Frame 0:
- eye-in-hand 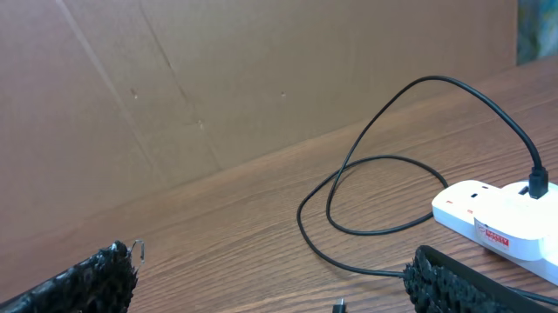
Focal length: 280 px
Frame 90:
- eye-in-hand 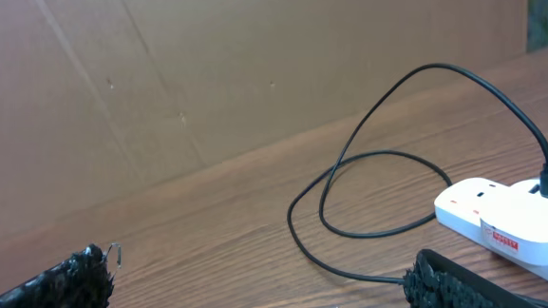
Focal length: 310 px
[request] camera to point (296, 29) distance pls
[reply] 0.558 m
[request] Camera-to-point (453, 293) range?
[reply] 0.077 m
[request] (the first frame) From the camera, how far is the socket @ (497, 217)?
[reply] 0.233 m
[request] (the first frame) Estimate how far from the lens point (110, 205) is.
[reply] 0.703 m
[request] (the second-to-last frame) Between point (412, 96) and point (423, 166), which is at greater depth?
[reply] Point (412, 96)
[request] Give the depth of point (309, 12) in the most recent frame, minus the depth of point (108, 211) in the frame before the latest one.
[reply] -0.147 m
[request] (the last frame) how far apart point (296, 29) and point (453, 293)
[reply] 0.546 m
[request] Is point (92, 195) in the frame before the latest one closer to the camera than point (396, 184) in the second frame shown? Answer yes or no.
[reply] No
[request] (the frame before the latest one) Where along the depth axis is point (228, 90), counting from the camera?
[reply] 0.595 m
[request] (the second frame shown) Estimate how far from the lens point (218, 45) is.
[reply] 0.564 m
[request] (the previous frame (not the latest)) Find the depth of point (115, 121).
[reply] 0.619 m
